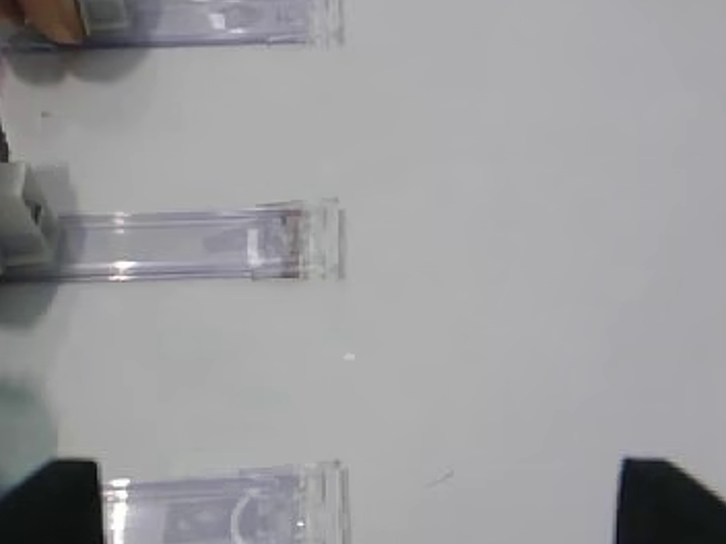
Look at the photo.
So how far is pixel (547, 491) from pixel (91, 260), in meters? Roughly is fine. around 0.21 m
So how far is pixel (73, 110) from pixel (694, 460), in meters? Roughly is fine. around 0.31 m
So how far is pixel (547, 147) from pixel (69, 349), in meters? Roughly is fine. around 0.22 m
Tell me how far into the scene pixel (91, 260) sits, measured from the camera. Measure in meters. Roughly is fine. around 0.42 m
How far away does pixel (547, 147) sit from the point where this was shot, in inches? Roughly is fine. around 18 in
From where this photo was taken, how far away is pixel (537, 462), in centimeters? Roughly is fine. around 35 cm
